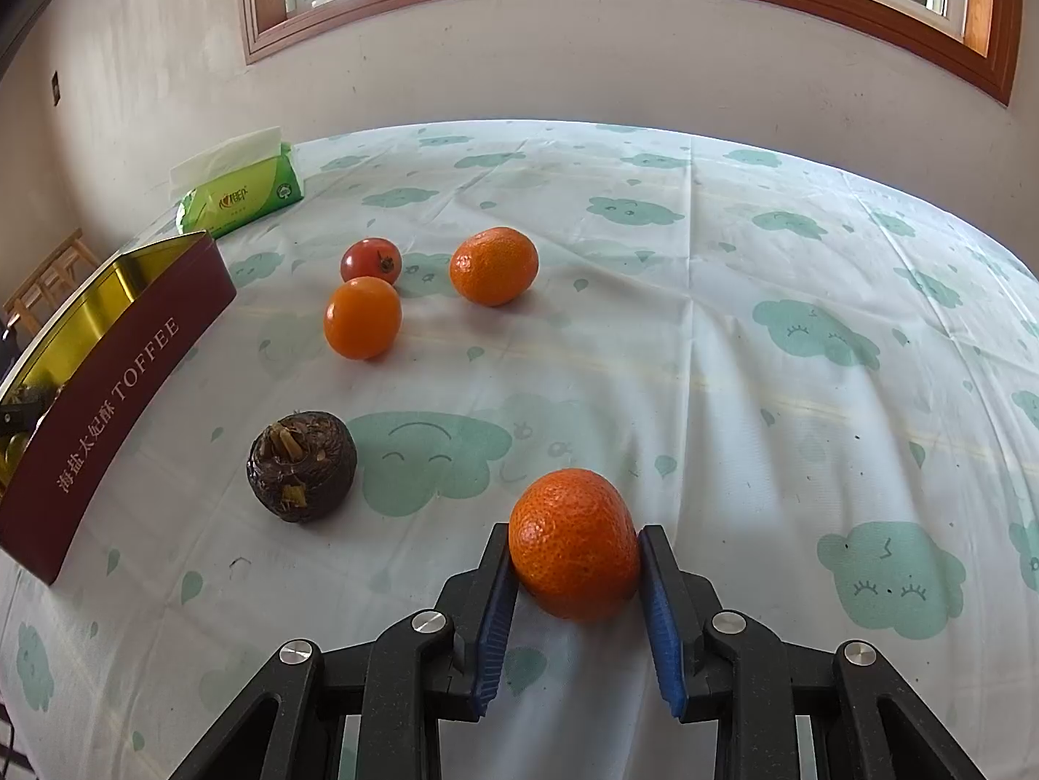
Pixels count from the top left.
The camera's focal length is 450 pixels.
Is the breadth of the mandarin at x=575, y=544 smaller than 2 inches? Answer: Yes
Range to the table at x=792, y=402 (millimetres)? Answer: About 166 millimetres
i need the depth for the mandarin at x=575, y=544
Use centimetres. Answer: About 9.4 centimetres
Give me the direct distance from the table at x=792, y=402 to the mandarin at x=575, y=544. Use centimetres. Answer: About 11.8 centimetres
